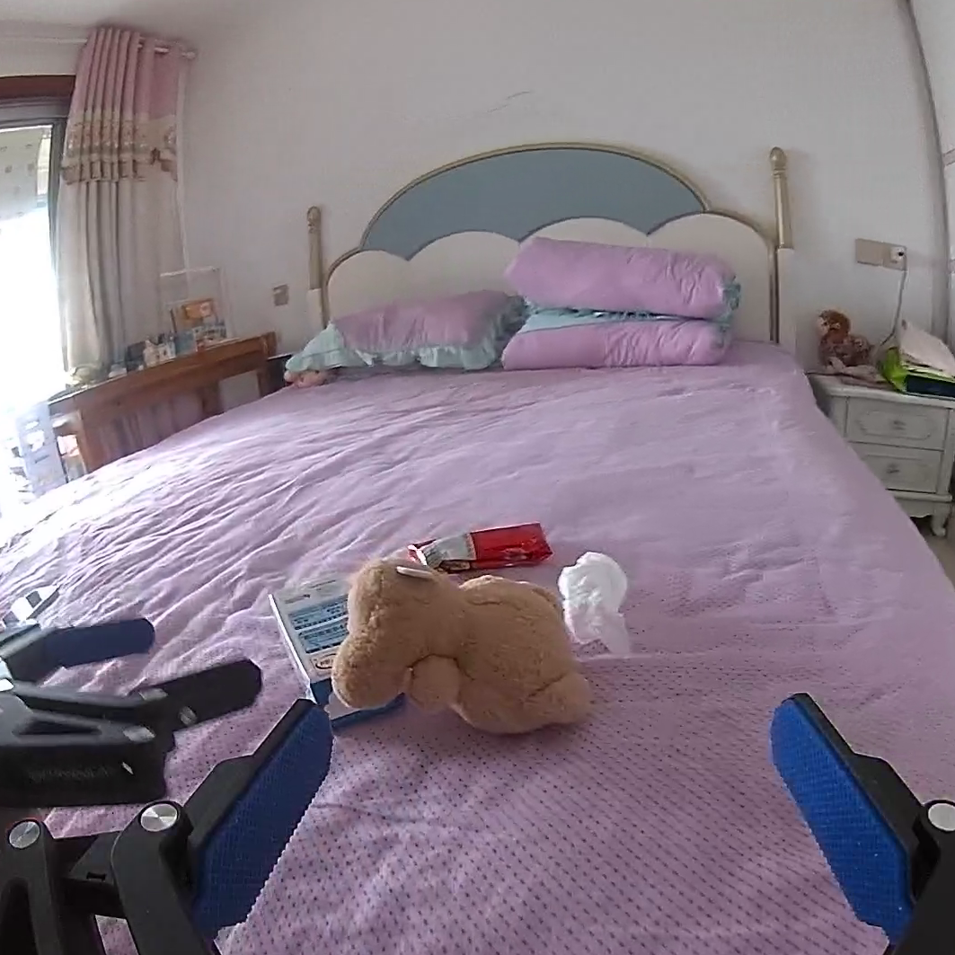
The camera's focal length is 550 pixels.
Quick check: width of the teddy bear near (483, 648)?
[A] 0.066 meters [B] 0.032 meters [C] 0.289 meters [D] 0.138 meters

A

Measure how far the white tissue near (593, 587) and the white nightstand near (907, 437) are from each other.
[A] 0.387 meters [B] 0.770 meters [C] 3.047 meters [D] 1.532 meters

D

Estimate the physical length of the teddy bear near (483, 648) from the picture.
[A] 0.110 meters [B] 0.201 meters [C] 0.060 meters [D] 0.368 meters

A

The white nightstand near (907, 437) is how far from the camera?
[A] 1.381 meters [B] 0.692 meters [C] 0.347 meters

A

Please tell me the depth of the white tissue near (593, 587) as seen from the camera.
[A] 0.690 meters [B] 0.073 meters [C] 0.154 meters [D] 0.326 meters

D

